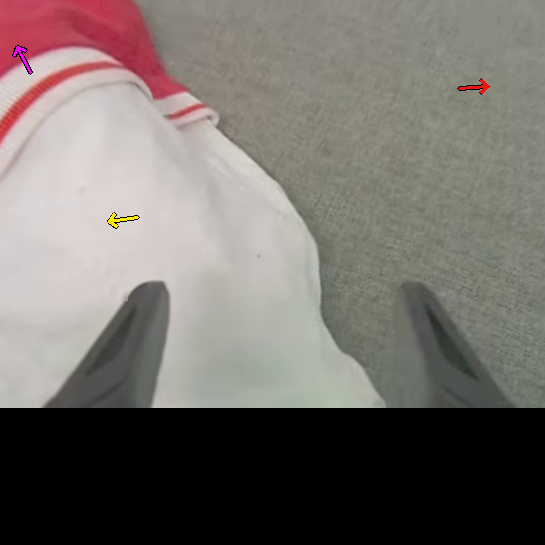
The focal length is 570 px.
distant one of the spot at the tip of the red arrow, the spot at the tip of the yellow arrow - The spot at the tip of the red arrow.
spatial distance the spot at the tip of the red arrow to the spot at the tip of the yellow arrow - 17 cm.
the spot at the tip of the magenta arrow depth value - 16 cm.
